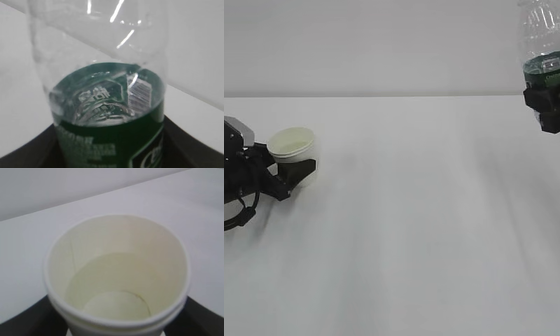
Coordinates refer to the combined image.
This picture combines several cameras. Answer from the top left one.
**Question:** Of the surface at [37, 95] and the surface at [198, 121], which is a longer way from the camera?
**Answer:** The surface at [198, 121].

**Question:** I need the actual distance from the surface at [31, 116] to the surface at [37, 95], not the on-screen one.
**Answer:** 4.4 cm.

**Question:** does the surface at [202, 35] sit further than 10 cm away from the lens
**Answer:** Yes.

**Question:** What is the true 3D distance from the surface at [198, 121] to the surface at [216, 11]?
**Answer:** 23.9 cm.

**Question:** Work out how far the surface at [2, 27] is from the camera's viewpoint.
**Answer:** 44.4 cm.

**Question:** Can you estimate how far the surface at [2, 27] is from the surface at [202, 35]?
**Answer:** 47.3 cm.

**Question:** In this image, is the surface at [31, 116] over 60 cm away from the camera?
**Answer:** No.

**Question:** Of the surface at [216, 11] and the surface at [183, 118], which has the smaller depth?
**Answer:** The surface at [216, 11].

